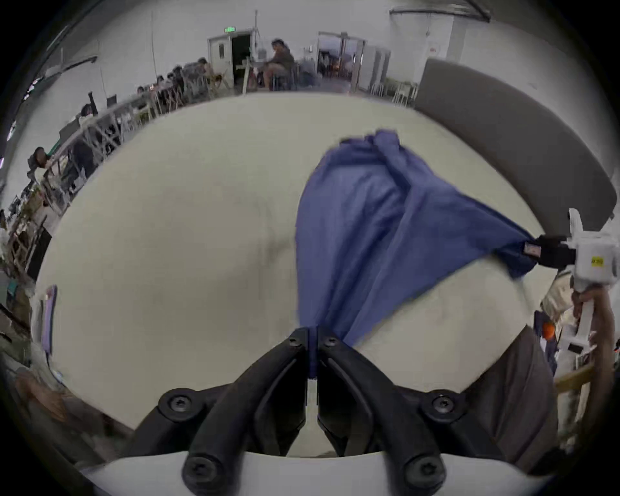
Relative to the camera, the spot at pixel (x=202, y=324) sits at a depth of 6 in.
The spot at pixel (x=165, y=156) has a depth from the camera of 14 in.
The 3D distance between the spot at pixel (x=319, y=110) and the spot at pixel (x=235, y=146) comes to 18 in.
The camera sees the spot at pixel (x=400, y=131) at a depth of 22 in.
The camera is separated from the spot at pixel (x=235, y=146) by 15 in.
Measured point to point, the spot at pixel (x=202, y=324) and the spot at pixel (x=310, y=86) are 246 in apart.
